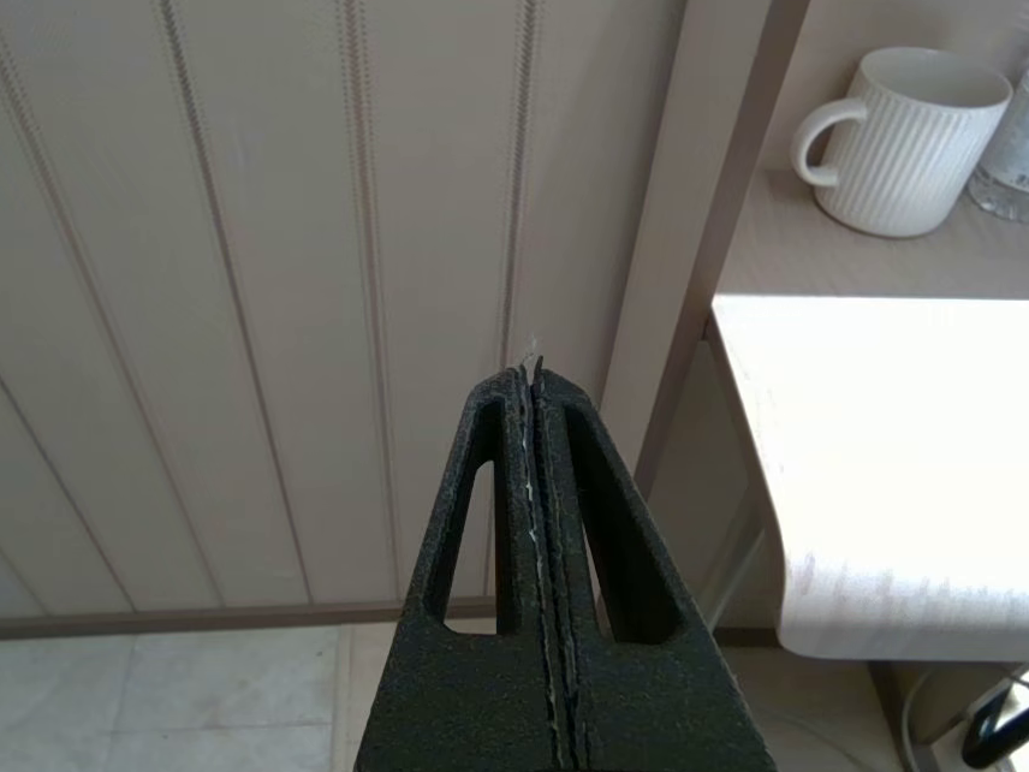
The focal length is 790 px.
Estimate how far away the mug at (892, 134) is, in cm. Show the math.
Physical size ~ 12.5 cm
Edge pixels: (844, 224), (939, 50)
Size in pixels = sqrt((939 - 844)**2 + (224 - 50)**2) = 198 px
Distance = focal length * physical size / size in pixels = 790 * 12.5 / 198 = 49.9 cm
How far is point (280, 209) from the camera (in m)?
0.646
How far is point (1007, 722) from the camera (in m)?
0.996
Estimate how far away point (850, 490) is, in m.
0.395
